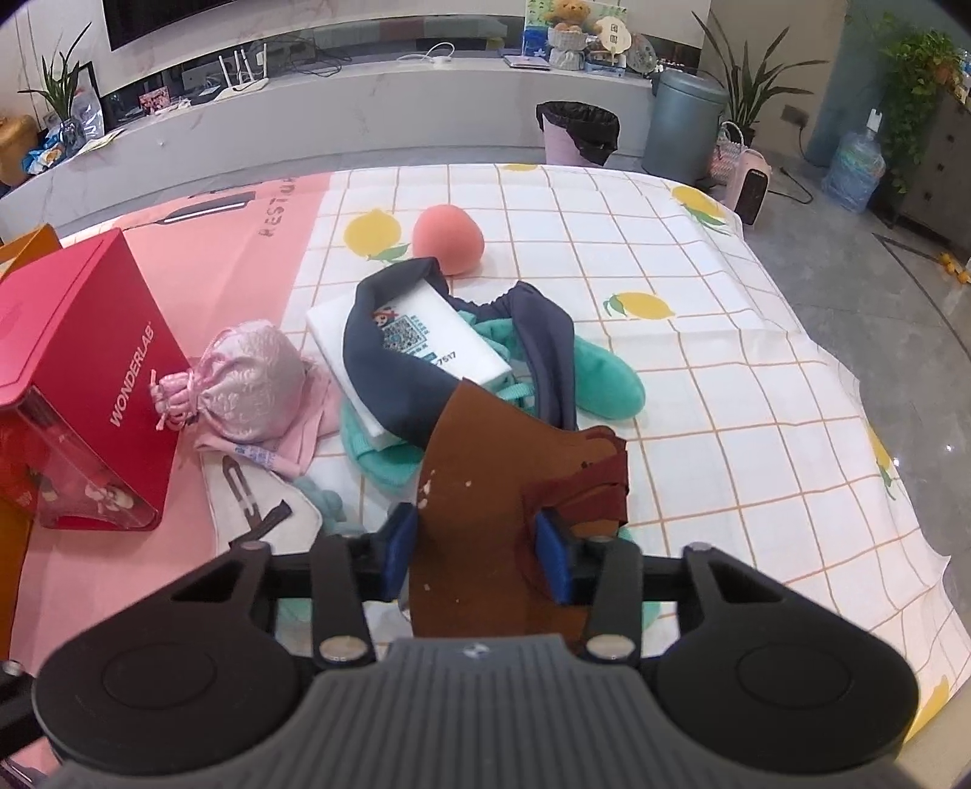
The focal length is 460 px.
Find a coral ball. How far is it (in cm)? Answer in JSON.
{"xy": [446, 233], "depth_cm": 29.3}
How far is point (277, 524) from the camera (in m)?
0.171
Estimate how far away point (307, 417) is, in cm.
23.5
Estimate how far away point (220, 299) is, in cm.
30.5
